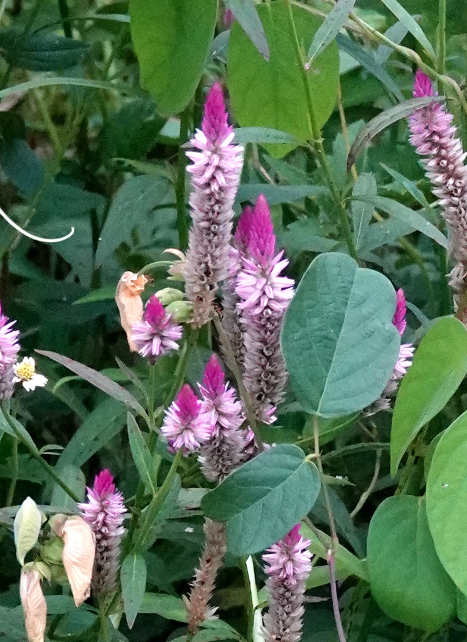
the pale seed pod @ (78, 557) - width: 1.1 centimetres.
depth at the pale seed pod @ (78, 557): 37.5 centimetres.
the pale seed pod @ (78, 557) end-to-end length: 3.0 centimetres.
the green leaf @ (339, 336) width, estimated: 4.2 centimetres.
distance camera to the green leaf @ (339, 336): 40.2 centimetres.
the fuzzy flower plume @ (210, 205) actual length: 7.9 centimetres.
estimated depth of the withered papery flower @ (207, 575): 41.3 centimetres.
